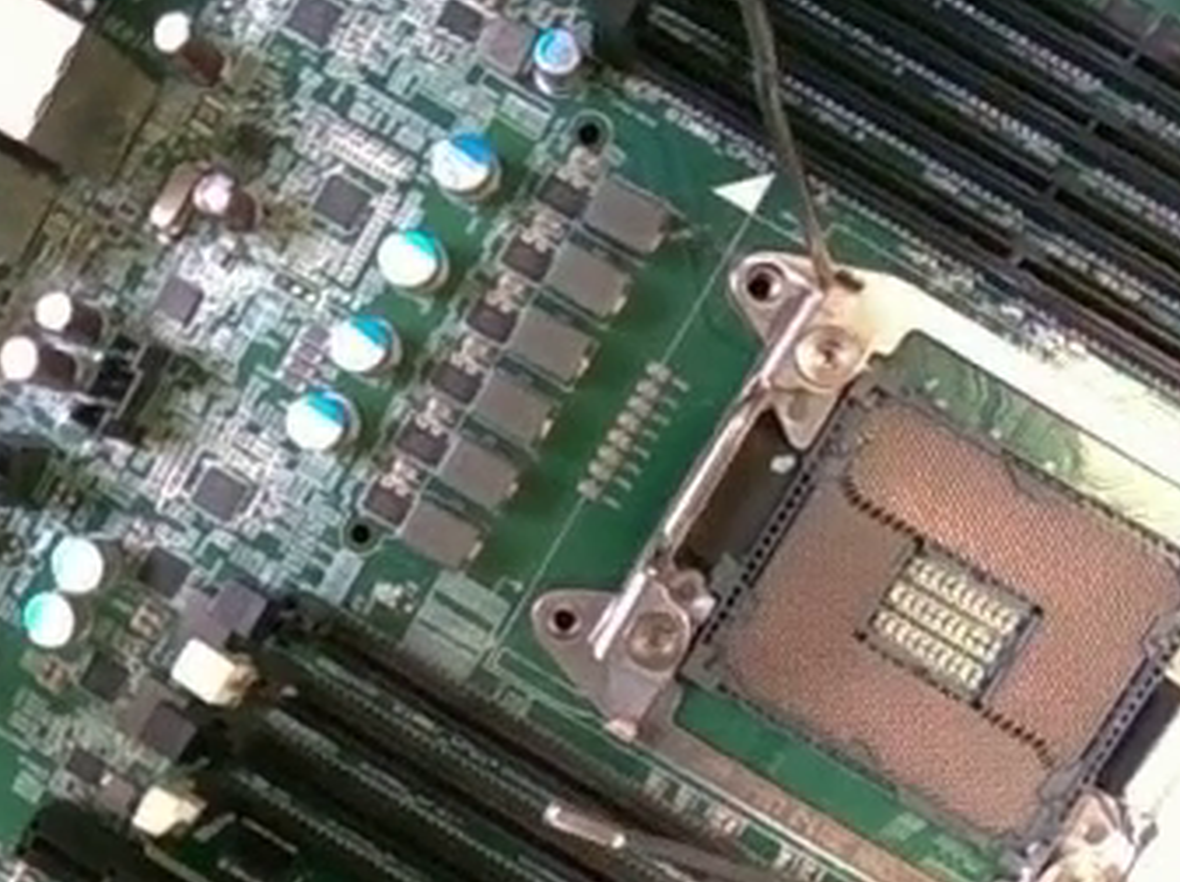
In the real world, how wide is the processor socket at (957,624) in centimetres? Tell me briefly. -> 5.8 cm wide.
